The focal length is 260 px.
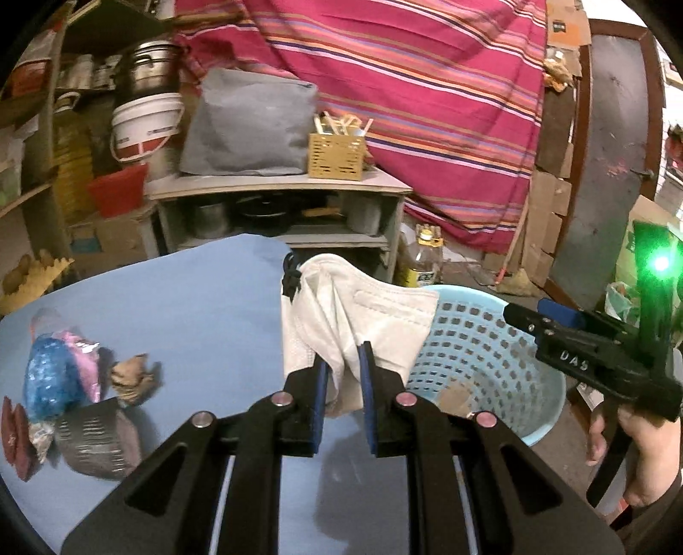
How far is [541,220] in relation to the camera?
126.7cm

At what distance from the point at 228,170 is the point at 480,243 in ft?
4.437

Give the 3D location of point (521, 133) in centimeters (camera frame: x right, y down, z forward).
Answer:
(97.0, -79.4, 100.5)

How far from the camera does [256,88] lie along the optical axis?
59.9 cm

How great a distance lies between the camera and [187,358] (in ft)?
0.804

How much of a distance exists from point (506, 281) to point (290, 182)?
1.327 meters

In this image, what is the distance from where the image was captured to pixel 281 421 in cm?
6.8

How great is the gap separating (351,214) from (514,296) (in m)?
1.102

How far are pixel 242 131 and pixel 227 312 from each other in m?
0.618

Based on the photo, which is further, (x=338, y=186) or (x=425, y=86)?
(x=425, y=86)

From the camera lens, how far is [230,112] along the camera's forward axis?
618 millimetres

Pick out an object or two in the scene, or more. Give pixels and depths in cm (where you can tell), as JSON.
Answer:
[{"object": "blue-and-pink wrapper", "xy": [56, 376]}, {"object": "light blue perforated basket", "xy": [482, 341], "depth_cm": 37.3}, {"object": "white face mask", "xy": [363, 308], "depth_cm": 14.4}, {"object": "brown paper scrap", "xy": [132, 376], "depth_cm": 18.0}, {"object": "blue-covered table", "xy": [170, 299], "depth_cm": 32.4}]

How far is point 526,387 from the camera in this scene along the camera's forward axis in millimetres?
281

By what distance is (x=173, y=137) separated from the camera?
2.369 feet

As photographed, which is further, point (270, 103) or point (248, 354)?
point (270, 103)

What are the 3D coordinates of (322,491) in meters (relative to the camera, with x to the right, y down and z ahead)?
(-0.015, 0.159, 0.150)

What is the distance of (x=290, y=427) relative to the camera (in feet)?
0.220

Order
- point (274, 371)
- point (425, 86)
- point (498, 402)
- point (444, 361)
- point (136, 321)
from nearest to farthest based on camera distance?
point (274, 371)
point (136, 321)
point (498, 402)
point (444, 361)
point (425, 86)
